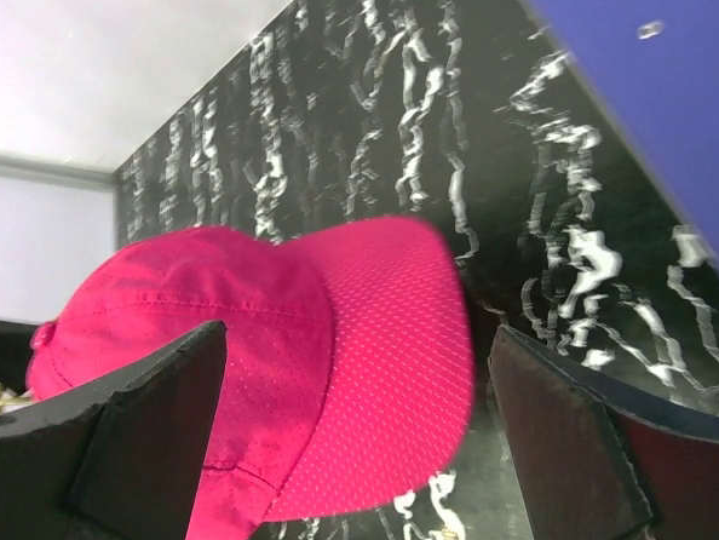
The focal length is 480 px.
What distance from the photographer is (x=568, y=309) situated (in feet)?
0.991

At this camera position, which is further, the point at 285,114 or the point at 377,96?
the point at 285,114

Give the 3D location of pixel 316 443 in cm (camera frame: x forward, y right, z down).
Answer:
(22.4, -2.0, 8.3)

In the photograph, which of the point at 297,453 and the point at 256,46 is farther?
the point at 256,46

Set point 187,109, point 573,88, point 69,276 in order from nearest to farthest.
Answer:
point 573,88
point 187,109
point 69,276

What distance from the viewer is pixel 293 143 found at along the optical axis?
519mm

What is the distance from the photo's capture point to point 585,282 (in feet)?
0.971

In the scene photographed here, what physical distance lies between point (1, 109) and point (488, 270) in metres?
0.731

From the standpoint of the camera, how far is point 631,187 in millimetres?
280

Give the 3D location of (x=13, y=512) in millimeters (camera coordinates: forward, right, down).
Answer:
(60, -44, 31)

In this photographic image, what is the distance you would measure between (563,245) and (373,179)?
7.27 inches

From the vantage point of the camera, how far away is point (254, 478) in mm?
216

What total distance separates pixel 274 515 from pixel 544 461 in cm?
16.5

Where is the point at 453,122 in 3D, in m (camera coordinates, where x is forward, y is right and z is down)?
(0.373, 0.074, -0.115)

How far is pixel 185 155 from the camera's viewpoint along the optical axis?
707mm

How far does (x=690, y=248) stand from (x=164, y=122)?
0.749 meters

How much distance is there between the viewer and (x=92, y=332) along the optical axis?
0.217 meters

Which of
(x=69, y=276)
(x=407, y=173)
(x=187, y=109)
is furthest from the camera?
(x=69, y=276)

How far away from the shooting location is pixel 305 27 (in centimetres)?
51.5

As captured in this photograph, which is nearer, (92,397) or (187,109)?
(92,397)

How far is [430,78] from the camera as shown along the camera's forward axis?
391 mm

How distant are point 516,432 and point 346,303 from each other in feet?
0.443

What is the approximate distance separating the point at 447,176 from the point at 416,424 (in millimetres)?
215
